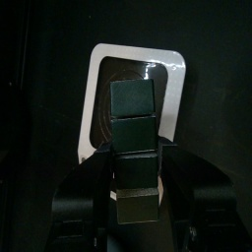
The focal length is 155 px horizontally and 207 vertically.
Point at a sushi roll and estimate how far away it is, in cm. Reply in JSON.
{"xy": [133, 103], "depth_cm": 12.6}
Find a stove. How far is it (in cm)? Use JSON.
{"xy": [172, 65], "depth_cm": 20.4}
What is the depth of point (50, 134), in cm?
35.1
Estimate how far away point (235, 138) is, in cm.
19.1
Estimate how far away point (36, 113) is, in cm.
37.5
